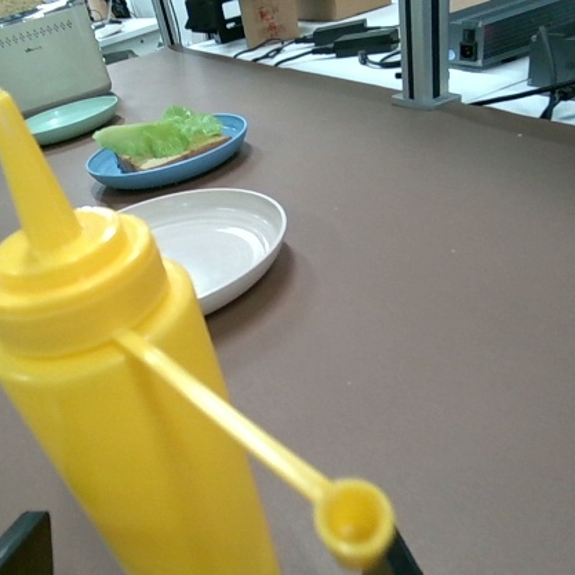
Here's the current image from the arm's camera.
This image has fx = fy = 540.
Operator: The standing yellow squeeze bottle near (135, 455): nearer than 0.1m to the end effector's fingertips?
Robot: Yes.
